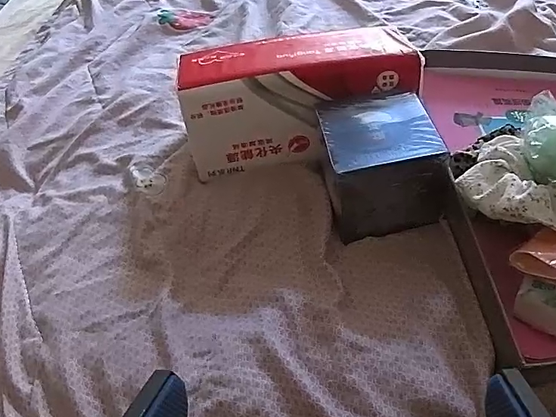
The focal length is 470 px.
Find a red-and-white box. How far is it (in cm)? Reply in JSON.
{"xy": [250, 99], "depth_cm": 30.4}
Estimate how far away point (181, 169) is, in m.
0.344
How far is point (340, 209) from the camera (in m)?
0.298
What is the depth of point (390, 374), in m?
0.251
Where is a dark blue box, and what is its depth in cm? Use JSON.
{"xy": [388, 178], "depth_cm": 28.4}
